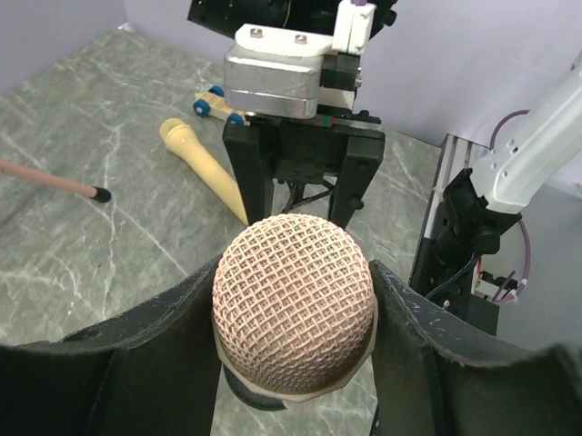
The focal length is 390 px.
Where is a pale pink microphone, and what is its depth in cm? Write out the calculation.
Location: (295, 302)
Opposite edges: (295, 213), (295, 402)
Size in the image = 402 - 213 = 189 px
Physical size: about 5.1 cm
Depth = focal length * physical size / size in the image = 390 * 5.1 / 189 = 10.5 cm
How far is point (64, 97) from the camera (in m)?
0.649
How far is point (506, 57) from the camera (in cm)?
62.8
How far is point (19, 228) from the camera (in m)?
0.494
